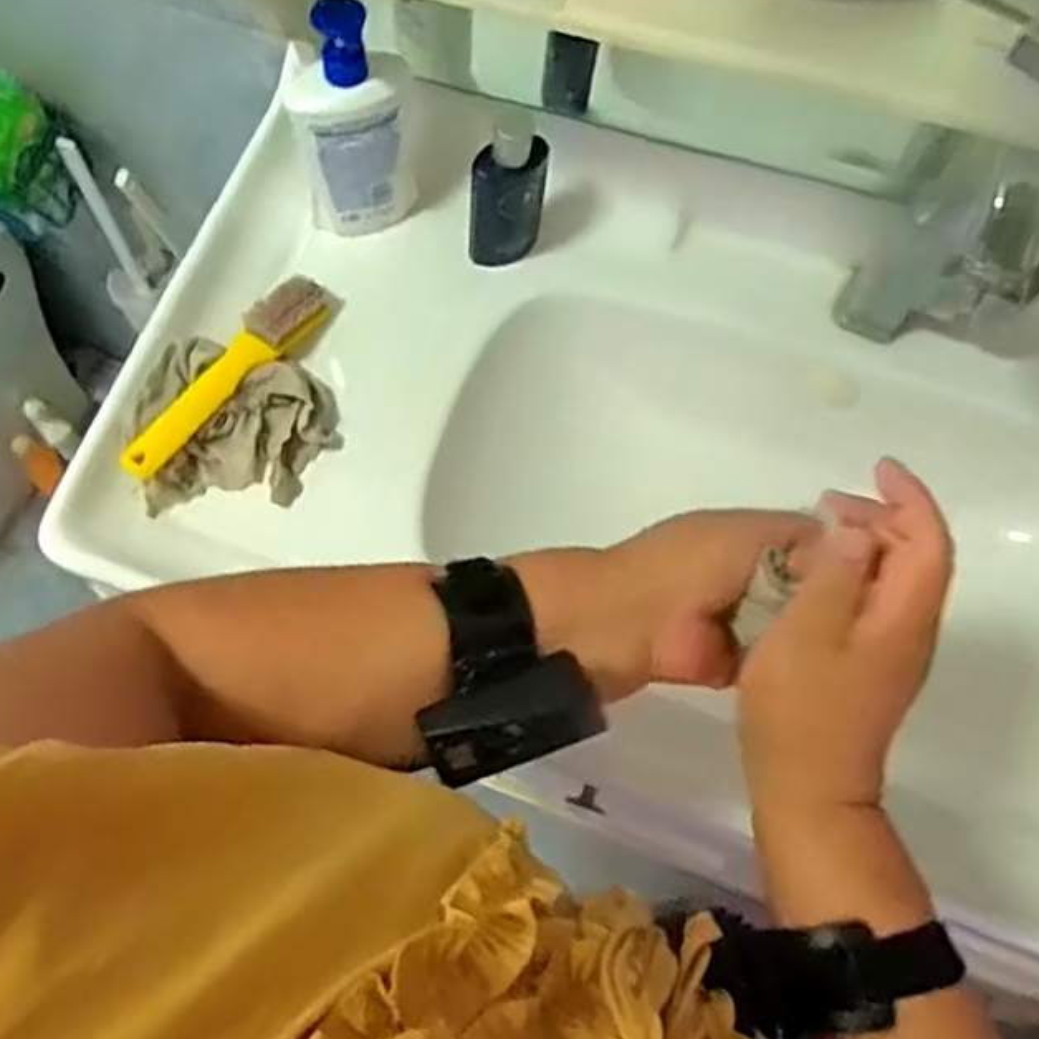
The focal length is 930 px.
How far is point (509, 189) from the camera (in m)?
0.681
